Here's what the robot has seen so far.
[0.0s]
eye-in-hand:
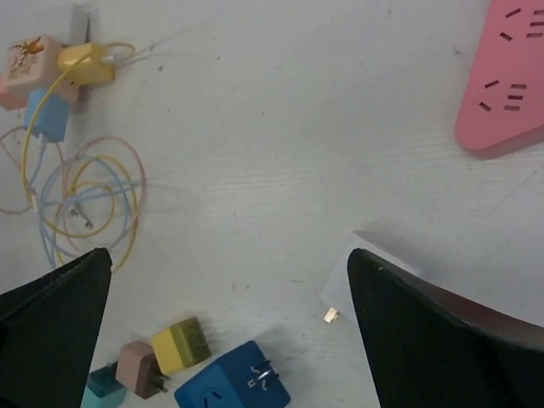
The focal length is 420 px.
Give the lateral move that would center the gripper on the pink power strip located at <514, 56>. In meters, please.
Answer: 0.165 m right
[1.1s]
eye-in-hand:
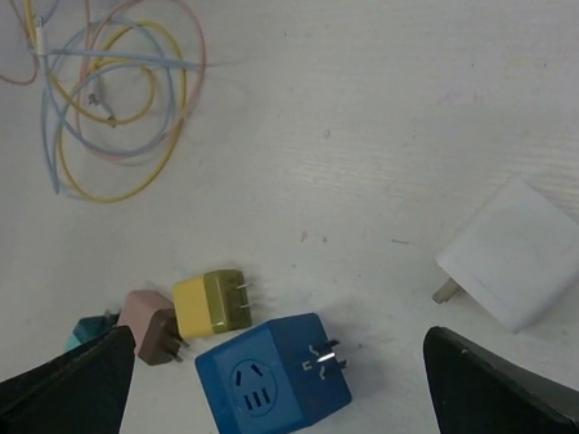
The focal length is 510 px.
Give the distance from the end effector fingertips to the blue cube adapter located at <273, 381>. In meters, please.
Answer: 0.125 m
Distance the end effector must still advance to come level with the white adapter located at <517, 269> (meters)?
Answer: 0.070 m
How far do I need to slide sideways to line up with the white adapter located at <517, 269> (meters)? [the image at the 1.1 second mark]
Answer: 0.110 m right
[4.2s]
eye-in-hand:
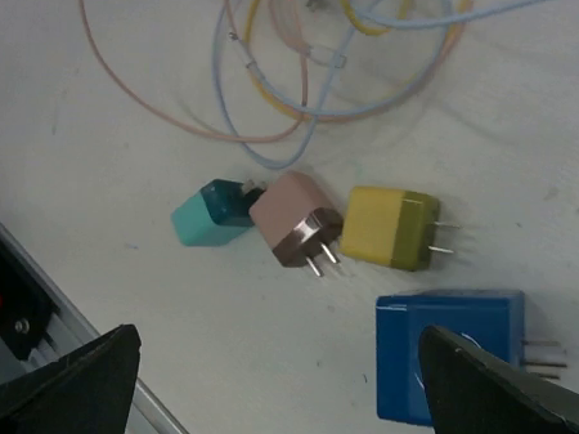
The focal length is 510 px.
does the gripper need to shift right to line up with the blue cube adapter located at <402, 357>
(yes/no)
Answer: yes
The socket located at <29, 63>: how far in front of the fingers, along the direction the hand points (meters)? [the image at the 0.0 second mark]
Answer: 0.301 m
